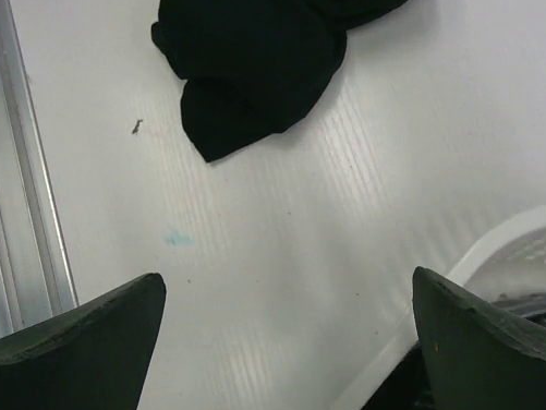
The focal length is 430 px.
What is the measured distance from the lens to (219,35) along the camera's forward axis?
0.249 meters

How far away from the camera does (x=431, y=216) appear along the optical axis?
0.273 meters

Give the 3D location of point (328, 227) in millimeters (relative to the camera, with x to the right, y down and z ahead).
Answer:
(37, 15, 282)

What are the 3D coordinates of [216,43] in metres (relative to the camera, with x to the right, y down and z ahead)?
(-0.032, -0.091, 0.250)

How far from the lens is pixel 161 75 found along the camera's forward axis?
1.038 feet

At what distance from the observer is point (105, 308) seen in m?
0.109

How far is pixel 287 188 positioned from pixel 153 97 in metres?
0.117

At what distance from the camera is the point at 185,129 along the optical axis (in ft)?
0.955

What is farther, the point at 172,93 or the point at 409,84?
the point at 172,93

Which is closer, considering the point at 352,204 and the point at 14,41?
the point at 352,204

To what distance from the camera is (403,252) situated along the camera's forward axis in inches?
10.70

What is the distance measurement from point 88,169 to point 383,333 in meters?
0.231

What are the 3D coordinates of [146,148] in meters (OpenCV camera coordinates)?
(-0.088, -0.039, 0.309)

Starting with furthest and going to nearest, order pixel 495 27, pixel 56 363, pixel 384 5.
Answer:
pixel 495 27
pixel 384 5
pixel 56 363

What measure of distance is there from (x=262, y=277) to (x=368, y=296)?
70 millimetres

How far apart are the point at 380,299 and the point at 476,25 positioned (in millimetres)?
196

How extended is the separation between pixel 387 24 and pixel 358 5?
0.150 feet

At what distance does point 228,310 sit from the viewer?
28.3 cm

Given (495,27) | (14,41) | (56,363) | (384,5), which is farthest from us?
(14,41)

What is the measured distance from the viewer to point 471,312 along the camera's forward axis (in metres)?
0.096

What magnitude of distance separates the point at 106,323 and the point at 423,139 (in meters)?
0.236

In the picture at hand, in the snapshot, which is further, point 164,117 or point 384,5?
point 164,117

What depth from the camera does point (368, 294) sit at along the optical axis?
271 millimetres
